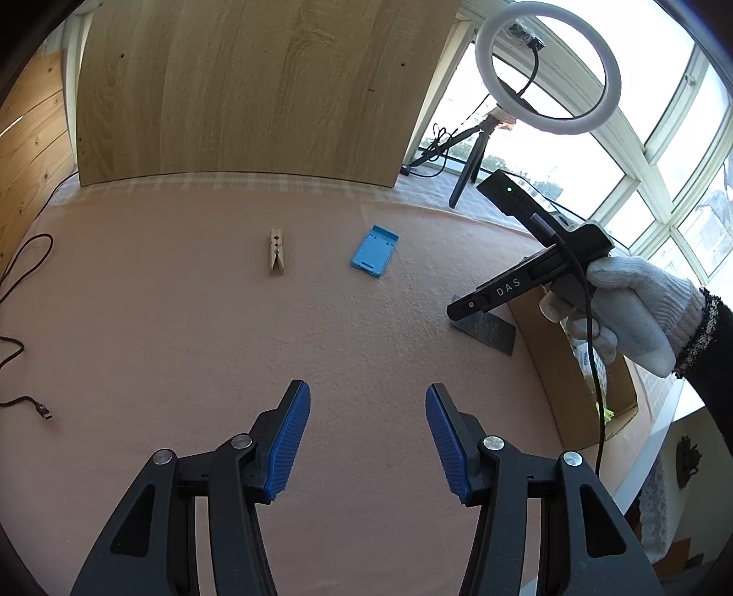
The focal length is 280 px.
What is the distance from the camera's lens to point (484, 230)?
46.1cm

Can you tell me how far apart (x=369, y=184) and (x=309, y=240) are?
188 millimetres

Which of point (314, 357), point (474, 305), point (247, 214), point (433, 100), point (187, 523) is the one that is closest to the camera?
point (187, 523)

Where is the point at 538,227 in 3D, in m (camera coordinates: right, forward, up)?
(0.135, 0.186, 0.068)

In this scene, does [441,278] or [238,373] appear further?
[441,278]

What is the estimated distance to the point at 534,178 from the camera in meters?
0.674

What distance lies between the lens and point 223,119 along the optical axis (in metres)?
0.285

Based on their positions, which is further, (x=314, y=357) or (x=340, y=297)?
(x=340, y=297)

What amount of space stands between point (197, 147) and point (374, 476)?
45.6 cm

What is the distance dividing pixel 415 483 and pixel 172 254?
321 millimetres

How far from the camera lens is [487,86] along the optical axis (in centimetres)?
33.6

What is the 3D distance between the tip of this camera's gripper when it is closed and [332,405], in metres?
0.100

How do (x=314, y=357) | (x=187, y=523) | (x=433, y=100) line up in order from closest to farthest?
(x=187, y=523), (x=314, y=357), (x=433, y=100)

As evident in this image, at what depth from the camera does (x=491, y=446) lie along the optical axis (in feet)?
0.236

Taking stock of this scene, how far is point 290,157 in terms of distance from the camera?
36.3cm

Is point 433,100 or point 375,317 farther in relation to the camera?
point 433,100

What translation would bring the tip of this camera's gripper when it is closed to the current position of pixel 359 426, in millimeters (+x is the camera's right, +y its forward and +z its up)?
(-7, 84, -56)

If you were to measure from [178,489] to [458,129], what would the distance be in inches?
23.63

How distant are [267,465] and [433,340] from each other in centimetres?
23.9

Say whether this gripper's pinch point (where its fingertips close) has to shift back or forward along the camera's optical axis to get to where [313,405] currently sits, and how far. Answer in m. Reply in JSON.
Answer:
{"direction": "forward", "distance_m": 0.082}

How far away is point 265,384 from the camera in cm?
20.9

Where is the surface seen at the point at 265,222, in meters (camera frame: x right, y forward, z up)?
(-0.122, 0.307, 0.107)

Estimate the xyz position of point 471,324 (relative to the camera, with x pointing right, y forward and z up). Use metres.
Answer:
(0.122, 0.316, -0.014)

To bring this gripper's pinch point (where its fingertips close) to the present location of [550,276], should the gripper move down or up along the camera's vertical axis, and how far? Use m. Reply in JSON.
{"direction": "up", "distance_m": 0.063}

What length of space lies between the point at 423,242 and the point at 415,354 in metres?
0.177

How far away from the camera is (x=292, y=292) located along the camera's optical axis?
266mm

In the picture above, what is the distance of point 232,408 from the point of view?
18.9cm
